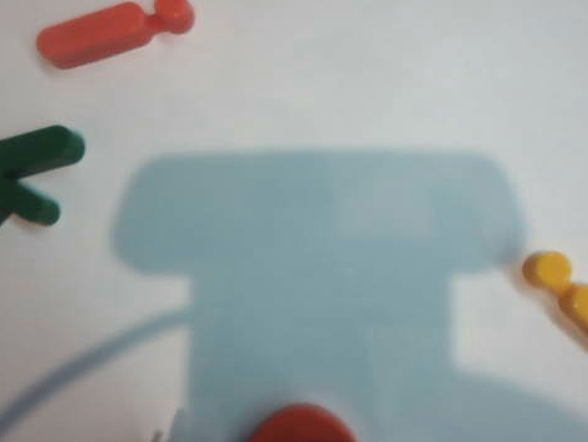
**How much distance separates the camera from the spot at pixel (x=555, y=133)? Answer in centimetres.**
Approximately 11.5 cm.

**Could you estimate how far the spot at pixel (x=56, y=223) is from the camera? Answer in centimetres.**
Approximately 12.0 cm.

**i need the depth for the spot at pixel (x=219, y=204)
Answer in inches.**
Approximately 4.6 in.

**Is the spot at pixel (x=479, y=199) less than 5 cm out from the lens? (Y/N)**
N.

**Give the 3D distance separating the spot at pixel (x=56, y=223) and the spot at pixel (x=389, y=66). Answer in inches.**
Approximately 3.0 in.

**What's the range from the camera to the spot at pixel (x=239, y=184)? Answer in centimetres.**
Approximately 11.8 cm.

